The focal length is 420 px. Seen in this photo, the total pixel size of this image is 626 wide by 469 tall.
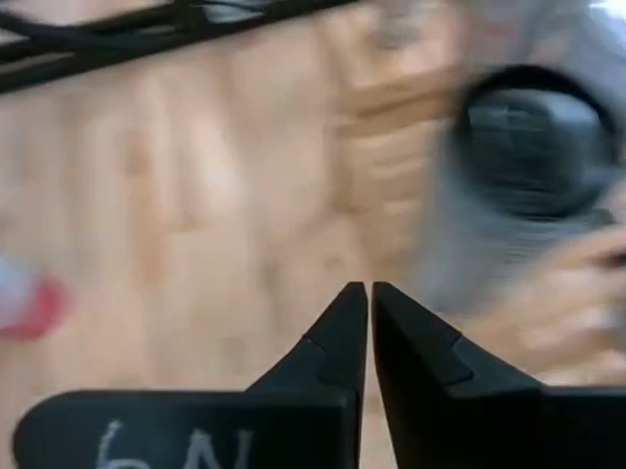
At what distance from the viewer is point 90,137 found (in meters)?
0.549

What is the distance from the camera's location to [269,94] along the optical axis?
0.546m

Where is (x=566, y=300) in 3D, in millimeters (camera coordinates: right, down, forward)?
(154, 40, 247)

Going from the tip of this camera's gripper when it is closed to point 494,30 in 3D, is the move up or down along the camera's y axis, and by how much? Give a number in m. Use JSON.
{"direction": "up", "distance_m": 0.133}

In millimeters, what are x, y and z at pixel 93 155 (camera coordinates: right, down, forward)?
(-271, -98, 536)

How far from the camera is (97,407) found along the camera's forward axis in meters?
0.036

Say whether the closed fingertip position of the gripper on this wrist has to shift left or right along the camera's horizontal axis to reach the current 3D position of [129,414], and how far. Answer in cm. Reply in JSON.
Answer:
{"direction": "left", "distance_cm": 3.2}

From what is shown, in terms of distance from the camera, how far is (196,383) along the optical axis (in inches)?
16.36

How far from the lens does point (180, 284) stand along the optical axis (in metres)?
0.458

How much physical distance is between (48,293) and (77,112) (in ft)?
0.848

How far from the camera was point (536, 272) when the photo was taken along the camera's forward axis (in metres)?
0.255

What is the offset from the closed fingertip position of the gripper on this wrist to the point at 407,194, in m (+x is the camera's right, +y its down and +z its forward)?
(0.048, -0.045, 0.177)

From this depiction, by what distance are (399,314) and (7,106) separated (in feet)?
2.246

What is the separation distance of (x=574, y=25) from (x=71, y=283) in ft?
1.639

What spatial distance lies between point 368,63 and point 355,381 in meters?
0.551

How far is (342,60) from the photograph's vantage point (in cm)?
55.6

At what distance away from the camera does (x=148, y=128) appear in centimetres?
54.5

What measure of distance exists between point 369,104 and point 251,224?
0.696 ft

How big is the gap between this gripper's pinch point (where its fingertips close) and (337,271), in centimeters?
33.6

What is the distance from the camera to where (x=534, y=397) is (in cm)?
3.6

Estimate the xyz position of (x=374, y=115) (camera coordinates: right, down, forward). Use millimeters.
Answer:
(47, -89, 314)

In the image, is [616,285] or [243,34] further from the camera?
[243,34]

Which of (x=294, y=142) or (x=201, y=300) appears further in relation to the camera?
(x=294, y=142)

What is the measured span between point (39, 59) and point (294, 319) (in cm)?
51.2

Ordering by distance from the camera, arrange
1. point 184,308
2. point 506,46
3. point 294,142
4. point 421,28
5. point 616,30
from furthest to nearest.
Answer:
point 421,28, point 294,142, point 184,308, point 506,46, point 616,30

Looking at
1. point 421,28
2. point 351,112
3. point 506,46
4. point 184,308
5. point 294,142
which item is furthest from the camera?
point 421,28

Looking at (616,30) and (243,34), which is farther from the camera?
(243,34)
